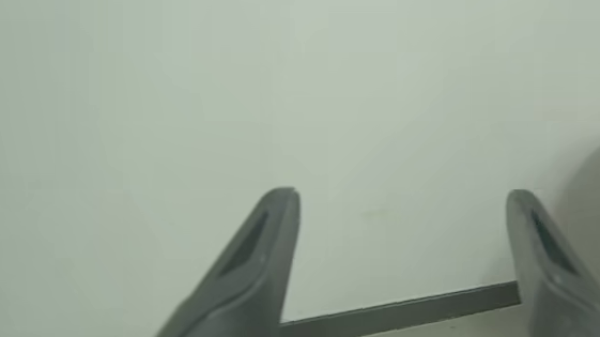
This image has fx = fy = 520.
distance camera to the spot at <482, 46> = 59 cm.
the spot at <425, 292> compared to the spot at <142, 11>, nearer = The spot at <142, 11>.
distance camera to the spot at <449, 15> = 57 cm.
